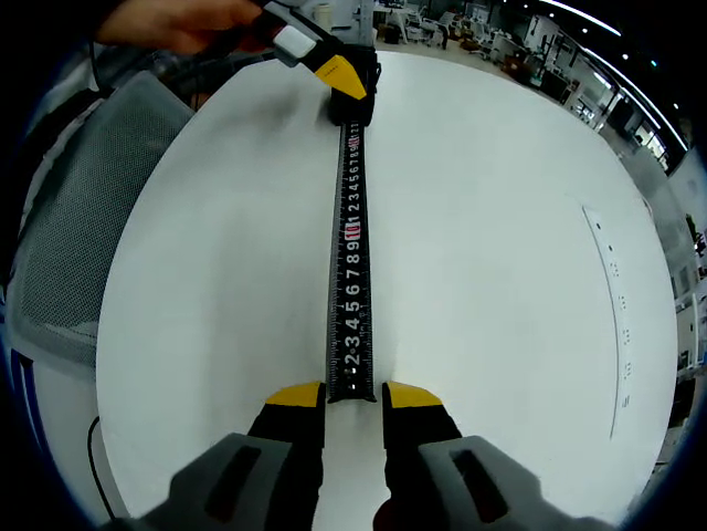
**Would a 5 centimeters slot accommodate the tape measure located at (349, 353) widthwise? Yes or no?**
yes

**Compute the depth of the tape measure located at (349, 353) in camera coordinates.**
12.1 centimeters

